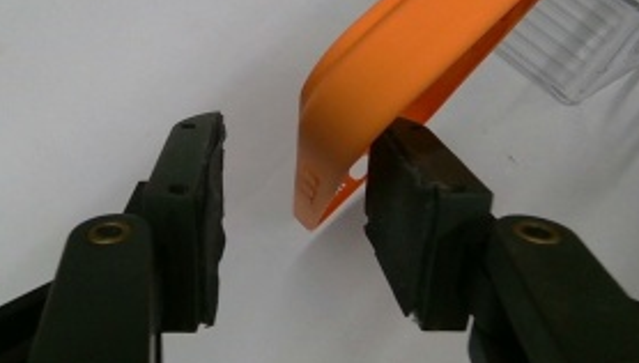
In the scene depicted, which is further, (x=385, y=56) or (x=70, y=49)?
(x=70, y=49)

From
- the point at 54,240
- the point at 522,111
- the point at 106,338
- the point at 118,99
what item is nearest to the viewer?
the point at 106,338

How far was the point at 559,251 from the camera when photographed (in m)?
0.072

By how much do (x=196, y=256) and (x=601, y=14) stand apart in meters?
0.299

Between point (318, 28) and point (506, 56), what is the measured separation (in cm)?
10.4

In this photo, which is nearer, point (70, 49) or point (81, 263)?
point (81, 263)

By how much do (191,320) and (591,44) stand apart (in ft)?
0.937

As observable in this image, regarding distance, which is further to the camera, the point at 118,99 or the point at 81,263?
the point at 118,99

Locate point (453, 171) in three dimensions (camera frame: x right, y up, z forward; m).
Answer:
(0.022, 0.002, 0.084)

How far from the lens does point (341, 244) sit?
246 mm

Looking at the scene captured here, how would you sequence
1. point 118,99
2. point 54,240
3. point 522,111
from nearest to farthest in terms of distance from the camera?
point 54,240 < point 118,99 < point 522,111

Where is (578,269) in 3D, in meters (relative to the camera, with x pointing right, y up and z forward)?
(0.033, -0.011, 0.068)

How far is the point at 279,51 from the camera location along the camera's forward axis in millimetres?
267

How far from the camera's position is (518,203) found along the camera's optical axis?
0.862ft

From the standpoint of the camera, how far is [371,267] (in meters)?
0.245

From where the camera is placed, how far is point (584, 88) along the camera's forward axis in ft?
0.909

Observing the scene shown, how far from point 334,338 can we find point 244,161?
3.71 inches

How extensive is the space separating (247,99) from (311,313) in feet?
0.367

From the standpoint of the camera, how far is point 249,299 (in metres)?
0.234

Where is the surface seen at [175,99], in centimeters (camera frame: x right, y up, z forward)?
(-7.6, 4.3, 25.3)

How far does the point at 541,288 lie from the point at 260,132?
0.665 feet

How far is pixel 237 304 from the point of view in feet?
0.763

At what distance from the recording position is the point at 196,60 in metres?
0.260
